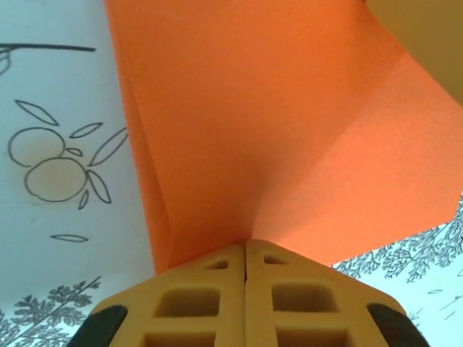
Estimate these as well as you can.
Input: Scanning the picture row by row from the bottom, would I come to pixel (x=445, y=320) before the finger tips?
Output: Yes.
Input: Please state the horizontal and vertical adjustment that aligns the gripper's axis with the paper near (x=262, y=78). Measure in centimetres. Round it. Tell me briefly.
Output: Just 0 cm to the right and 5 cm up.
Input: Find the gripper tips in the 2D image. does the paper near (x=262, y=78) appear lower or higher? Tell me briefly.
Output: In the 2D image, the paper near (x=262, y=78) appears higher than the gripper tips.
